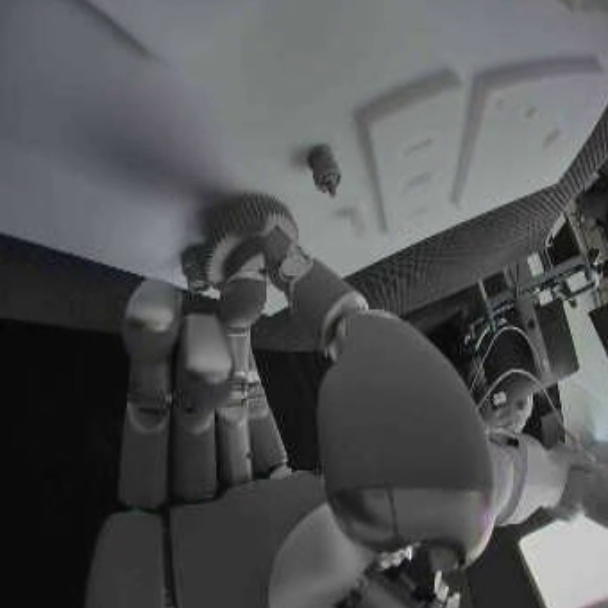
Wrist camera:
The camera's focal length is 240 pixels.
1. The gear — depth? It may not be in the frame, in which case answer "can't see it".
12.4 cm, roughly.
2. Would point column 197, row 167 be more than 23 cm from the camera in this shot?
no
